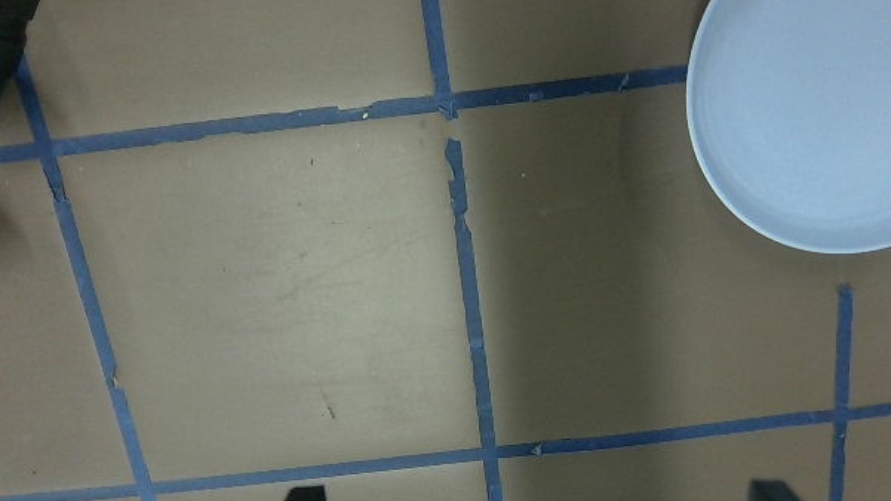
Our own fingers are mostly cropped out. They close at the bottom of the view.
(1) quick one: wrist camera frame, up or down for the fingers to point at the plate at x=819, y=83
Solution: up
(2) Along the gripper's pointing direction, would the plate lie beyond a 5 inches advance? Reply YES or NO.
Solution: YES
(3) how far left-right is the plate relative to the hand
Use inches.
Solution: right by 7.4
